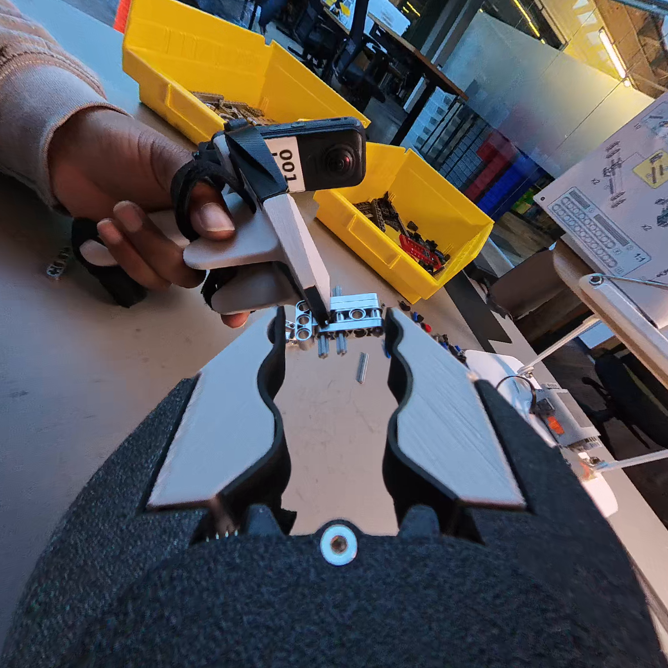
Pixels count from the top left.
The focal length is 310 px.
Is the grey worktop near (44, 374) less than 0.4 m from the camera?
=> Yep.
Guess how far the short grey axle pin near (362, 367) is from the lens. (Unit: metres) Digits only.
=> 0.304
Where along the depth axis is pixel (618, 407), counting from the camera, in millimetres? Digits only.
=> 1607
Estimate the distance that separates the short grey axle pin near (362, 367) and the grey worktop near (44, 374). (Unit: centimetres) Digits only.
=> 22.6
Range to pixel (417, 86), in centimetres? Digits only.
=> 502.2
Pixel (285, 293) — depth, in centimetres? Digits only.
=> 17.6
